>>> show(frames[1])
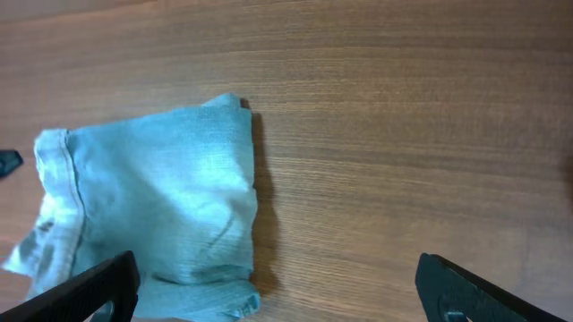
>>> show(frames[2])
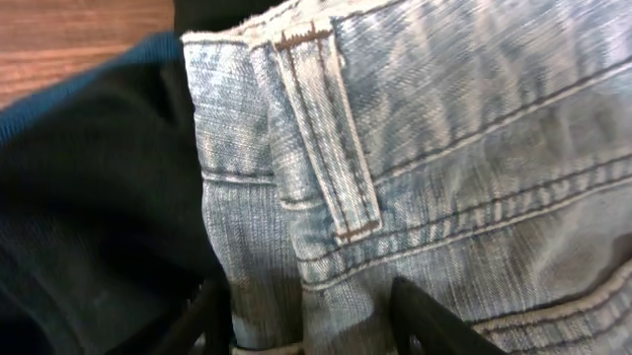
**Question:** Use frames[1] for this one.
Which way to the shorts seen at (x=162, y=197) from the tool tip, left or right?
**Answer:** left

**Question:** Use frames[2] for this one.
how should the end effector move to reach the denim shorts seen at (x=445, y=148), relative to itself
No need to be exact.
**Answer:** 4 centimetres right, 4 centimetres up, 2 centimetres forward

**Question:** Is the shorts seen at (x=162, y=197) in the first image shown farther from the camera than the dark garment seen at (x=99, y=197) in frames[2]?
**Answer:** yes

